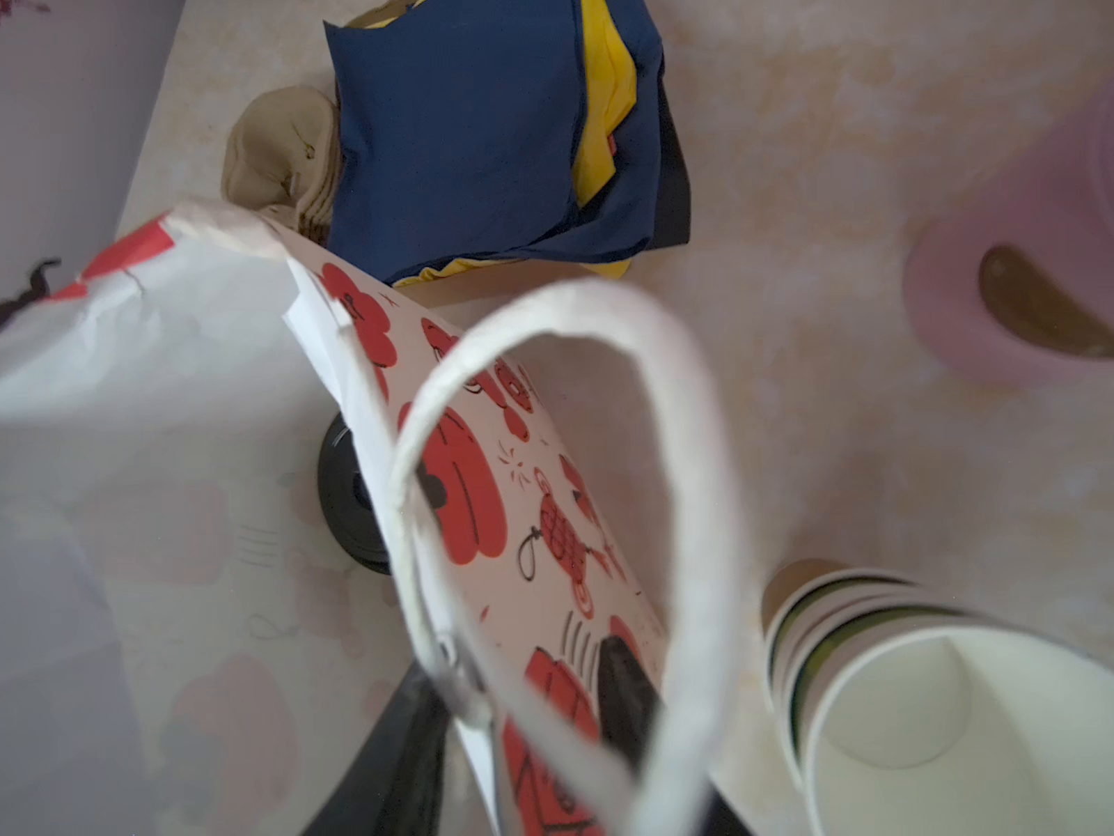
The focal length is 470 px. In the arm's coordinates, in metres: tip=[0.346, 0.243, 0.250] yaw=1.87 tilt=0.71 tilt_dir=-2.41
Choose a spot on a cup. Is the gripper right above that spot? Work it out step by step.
Cup: at (951, 724)
Going straight down, the gripper lands at: (516, 663)
Offset right in the image ~ 0.130 m
Offset up in the image ~ -0.056 m
Image right, in the arm's axes = (cos(yaw), sin(yaw)) = (cos(1.87), sin(1.87)) = (-0.295, 0.956)
Image up, in the arm's axes = (-sin(yaw), cos(yaw)) = (-0.956, -0.295)
Move = offset right * image right + offset up * image up = 0.130 * (-0.295, 0.956) + (-0.056) * (-0.956, -0.295) = (0.015, 0.141) m
New position = tip + move = (0.346, 0.243) + (0.015, 0.141) = (0.361, 0.384) m
Distance to move = sqrt(0.015**2 + 0.141**2) = 0.142 m
Lined up (within 0.02 m)? 0.142 >= 0.02, so no
